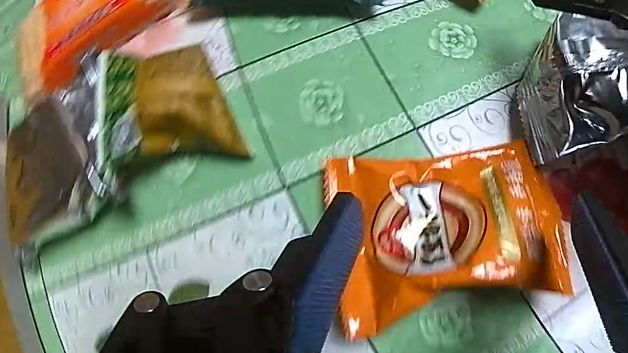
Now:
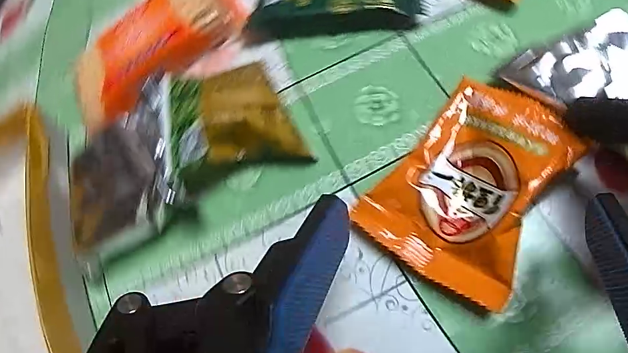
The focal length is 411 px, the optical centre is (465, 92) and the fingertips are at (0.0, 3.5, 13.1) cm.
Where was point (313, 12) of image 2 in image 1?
out of view
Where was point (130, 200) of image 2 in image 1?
[63, 187]
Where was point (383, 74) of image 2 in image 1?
[331, 67]
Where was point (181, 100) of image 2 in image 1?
[116, 83]
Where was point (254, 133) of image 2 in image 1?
[189, 125]
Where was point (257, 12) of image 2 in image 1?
out of view
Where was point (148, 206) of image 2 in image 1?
[81, 195]
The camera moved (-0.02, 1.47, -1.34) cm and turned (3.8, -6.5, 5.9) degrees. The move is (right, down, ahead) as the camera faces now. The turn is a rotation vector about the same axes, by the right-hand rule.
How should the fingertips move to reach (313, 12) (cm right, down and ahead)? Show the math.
Same point in image 1: out of view, so can't triangulate
Estimated depth ≈ 19.9 cm
Right of the camera ≈ -7.8 cm
Down from the camera ≈ -4.1 cm
From the fingertips = (right, down, depth) − fingertips = (-7.8, -4.1, 19.9) − (0.0, 3.5, 13.1) = (-7.8, -7.6, 6.8) cm
Is that point where the fingertips would close? no
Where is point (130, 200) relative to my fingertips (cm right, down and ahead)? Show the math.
Same point in image 1: (63, 187)
Lens distortion: too large to triangulate
Estimated depth ≈ 12.5 cm
Right of the camera ≈ -14.1 cm
Down from the camera ≈ 4.5 cm
From the fingertips = (right, down, depth) − fingertips = (-14.1, 4.5, 12.5) − (0.0, 3.5, 13.1) = (-14.1, 1.0, -0.6) cm
Is that point where the fingertips would close? no
